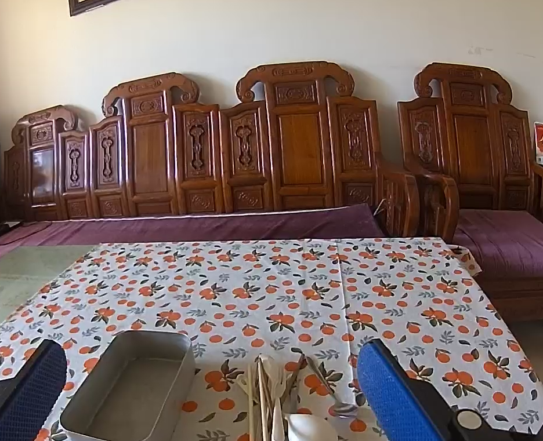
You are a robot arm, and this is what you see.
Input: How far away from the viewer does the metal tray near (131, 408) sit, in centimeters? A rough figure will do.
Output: about 40 cm
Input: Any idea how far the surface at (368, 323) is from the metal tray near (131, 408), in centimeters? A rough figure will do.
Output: about 40 cm
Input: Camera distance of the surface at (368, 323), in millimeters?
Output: about 573 mm
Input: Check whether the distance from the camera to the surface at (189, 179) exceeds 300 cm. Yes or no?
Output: no
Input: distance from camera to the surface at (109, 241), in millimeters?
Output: about 1325 mm
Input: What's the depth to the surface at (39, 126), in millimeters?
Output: about 1690 mm
